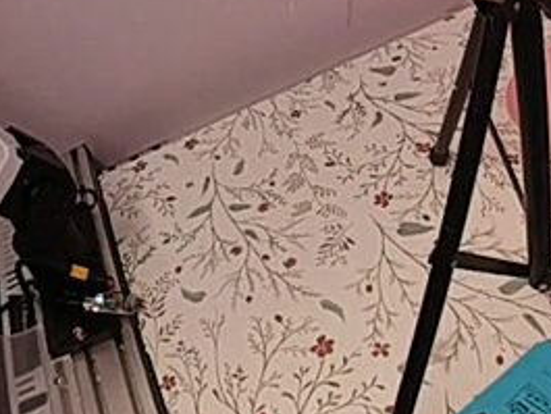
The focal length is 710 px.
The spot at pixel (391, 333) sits 53.9 cm from the camera.
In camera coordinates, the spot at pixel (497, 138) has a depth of 65.5 cm.
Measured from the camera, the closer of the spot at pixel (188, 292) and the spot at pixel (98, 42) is the spot at pixel (188, 292).
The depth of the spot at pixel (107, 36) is 78.9 cm.
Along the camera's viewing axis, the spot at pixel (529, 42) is 36.3 cm out.
